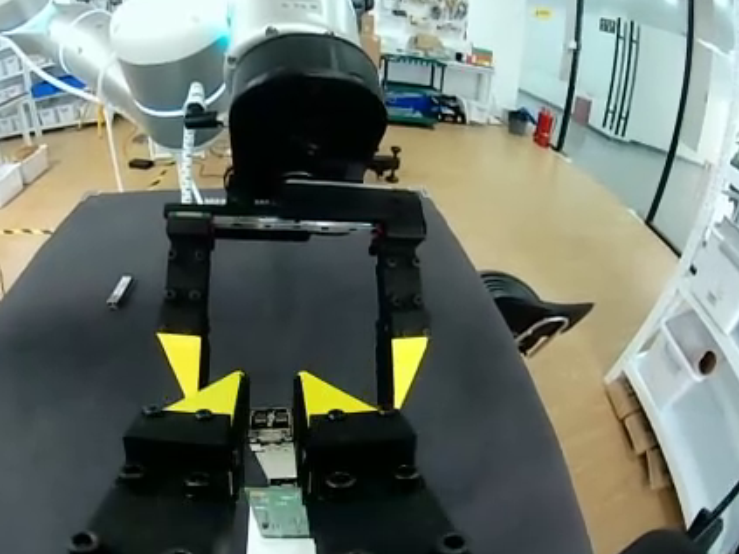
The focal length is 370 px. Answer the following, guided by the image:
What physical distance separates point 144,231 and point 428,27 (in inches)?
166.72

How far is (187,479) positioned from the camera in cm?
6.5

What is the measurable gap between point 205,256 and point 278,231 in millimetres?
44

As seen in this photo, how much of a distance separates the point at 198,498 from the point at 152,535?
15mm

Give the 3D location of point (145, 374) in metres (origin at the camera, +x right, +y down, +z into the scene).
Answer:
(-0.217, 0.105, 0.312)

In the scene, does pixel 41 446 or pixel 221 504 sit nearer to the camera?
pixel 221 504

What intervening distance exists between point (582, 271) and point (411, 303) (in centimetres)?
216.8

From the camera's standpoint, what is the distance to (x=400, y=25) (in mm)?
3441

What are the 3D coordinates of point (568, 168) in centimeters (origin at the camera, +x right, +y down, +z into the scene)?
(214.0, -103.5, 334.1)

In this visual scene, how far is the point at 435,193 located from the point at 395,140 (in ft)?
3.414

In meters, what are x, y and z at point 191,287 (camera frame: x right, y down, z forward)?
(-0.083, 0.006, 0.159)

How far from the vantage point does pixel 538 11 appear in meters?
3.406

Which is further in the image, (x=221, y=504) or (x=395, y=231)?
(x=395, y=231)

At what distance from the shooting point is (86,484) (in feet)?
0.679

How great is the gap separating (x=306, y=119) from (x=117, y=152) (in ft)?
10.979

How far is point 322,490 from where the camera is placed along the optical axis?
0.069 meters

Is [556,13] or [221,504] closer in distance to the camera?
[221,504]

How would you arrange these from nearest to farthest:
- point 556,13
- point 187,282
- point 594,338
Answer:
point 187,282 < point 594,338 < point 556,13

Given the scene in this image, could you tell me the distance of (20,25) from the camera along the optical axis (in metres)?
0.233

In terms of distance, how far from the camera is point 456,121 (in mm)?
3954

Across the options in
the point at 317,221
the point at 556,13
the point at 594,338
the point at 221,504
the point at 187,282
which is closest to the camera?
the point at 221,504

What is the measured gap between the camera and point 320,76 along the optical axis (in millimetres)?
127

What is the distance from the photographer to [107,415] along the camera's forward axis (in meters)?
0.265
